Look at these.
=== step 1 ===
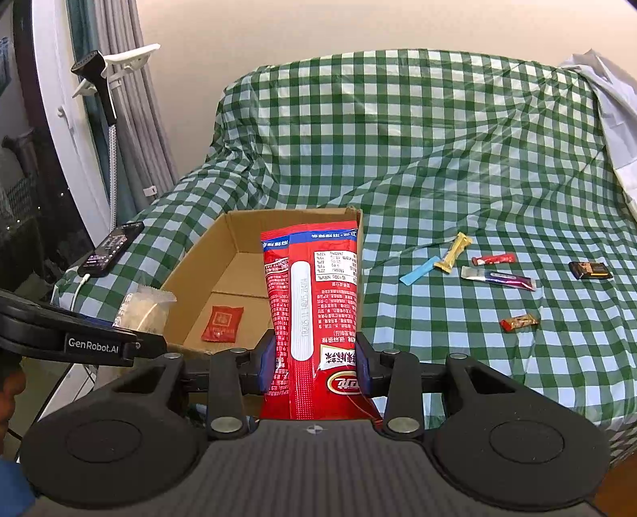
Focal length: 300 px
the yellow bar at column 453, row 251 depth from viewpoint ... 57.0 centimetres
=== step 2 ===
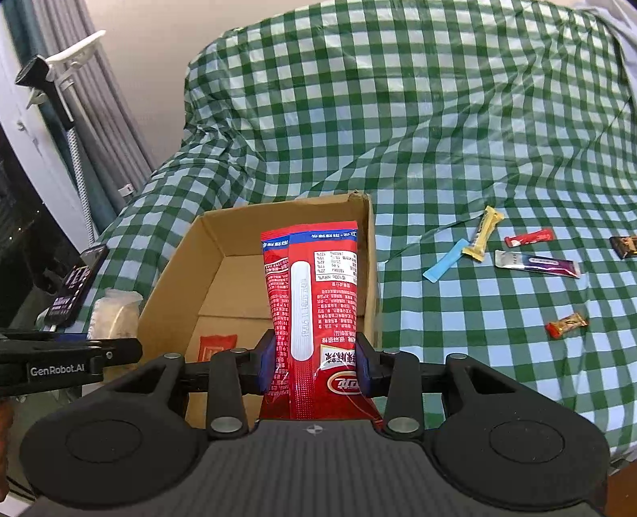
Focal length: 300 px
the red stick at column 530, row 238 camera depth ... 43.0 centimetres
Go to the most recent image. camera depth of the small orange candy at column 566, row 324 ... 29.8 centimetres
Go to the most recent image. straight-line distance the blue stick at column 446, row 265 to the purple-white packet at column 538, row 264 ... 16.0 centimetres
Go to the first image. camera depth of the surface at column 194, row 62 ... 86.7 centimetres
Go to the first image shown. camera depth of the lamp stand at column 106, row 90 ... 62.8 centimetres
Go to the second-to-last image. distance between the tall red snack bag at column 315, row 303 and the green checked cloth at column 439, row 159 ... 65.6 centimetres
